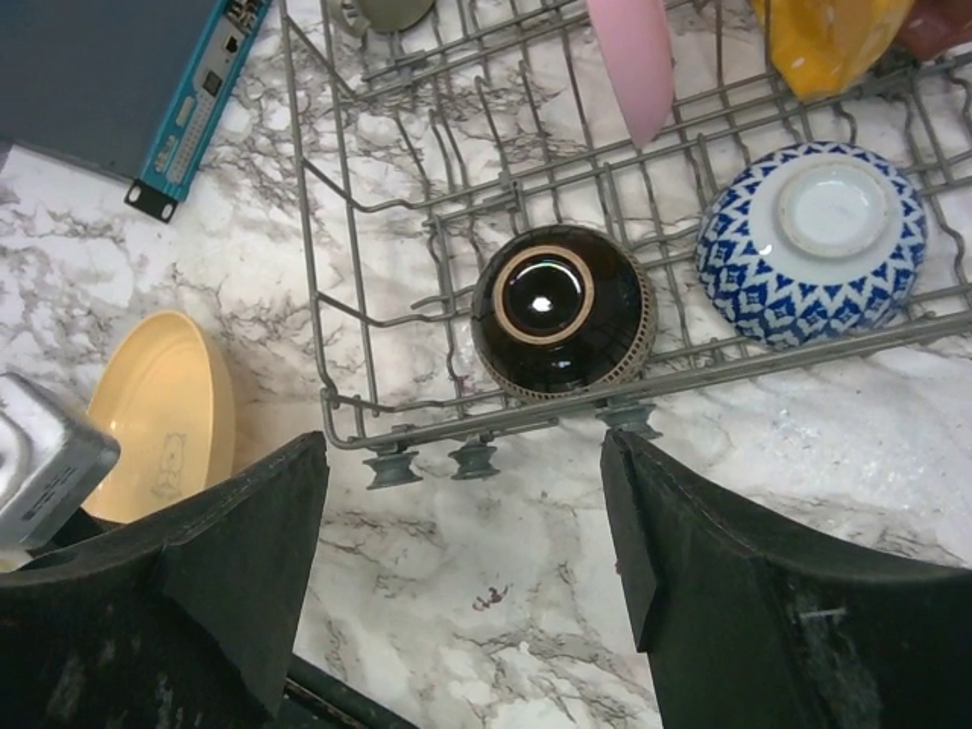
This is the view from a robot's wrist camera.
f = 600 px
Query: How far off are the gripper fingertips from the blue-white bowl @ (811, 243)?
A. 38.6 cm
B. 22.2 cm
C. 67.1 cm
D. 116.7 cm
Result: B.
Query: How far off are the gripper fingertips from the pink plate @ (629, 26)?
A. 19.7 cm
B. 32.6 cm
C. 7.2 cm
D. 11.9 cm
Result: A.
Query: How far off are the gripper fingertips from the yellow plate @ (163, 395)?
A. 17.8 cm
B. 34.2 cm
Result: B.
